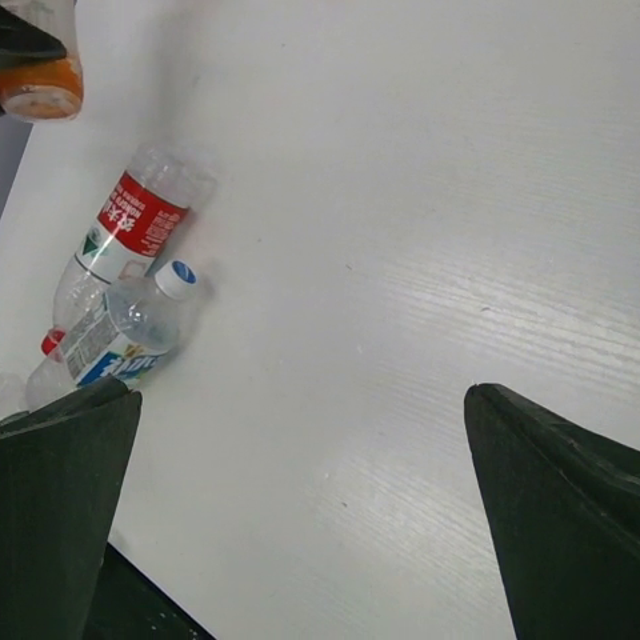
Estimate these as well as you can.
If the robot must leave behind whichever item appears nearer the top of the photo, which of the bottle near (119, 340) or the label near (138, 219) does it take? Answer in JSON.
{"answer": "the bottle"}
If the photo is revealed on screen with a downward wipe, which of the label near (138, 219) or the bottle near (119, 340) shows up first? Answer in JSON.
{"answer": "the label"}
